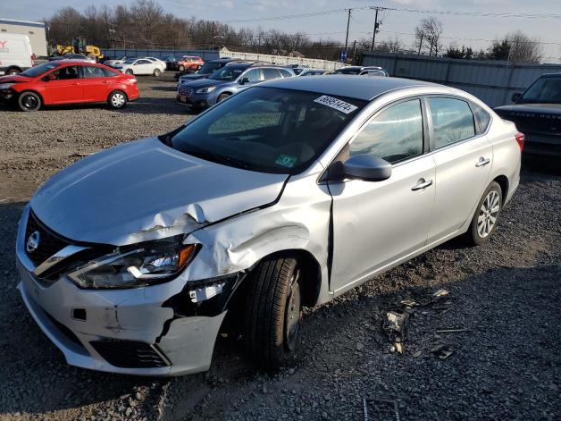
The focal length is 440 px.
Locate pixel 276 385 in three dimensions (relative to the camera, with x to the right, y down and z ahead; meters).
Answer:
(-0.02, 1.04, 2.64)

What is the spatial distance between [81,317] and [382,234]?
199cm

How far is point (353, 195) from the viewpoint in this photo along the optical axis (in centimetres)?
287

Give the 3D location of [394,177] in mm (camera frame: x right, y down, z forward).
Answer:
(816, -237, 3178)

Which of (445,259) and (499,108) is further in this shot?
(499,108)

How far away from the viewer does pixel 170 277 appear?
85.1 inches

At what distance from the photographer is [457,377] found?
9.11ft

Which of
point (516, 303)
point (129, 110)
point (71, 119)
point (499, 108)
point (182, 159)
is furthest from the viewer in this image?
point (129, 110)

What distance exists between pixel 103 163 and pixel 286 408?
1996 mm

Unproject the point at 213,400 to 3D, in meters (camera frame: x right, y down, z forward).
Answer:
(-0.38, 1.07, 2.50)

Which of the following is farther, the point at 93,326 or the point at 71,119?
the point at 71,119

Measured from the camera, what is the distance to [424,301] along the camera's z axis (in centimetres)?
368

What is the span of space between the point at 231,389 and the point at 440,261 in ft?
8.84

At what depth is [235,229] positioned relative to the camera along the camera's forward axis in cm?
232

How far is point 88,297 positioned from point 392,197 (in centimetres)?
206

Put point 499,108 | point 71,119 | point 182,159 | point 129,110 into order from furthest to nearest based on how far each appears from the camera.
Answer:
1. point 129,110
2. point 71,119
3. point 499,108
4. point 182,159

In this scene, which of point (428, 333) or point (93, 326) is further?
point (428, 333)

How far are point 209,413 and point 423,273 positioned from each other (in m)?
2.51

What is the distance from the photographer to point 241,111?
3.76 metres

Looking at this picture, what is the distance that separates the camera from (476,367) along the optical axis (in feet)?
9.42

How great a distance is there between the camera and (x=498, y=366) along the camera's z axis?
114 inches

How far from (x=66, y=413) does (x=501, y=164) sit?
14.0ft

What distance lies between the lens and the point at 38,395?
244cm
